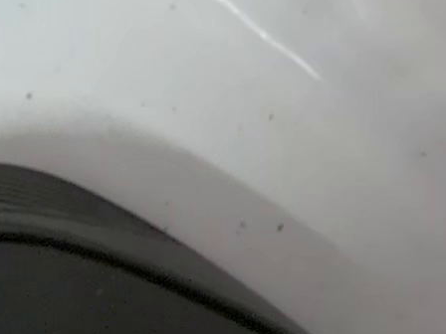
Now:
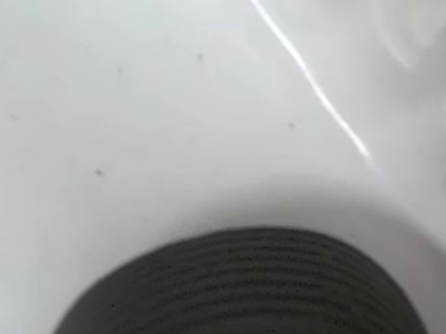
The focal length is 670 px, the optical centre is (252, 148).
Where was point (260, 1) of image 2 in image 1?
out of view
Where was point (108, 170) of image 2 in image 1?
[34, 91]
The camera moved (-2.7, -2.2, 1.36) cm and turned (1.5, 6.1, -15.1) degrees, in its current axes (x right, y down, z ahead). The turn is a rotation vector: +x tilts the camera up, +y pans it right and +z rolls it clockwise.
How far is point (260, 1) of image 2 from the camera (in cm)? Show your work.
Match in image 1: out of view, so can't triangulate
Depth: about 10.3 cm
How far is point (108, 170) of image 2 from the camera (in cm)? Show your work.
Match in image 1: (34, 91)
Lens distortion: small
Corrected for the turn = (34, 91) rotated by (-1.5, -6.1, 15.1) degrees = (-25, 40)
Parallax in x = -25 - 108 = -133 px
Pixels from centre = -25 - 252 = -277 px
Depth = (focal length * move right - pixels from centre * move ahead) / parallax = (670 * (-2.7) - (-277) * 1.36) / (-133) = (-1809 - (-376.72)) / (-133) = -1432.28 / (-133) = 10.8 cm
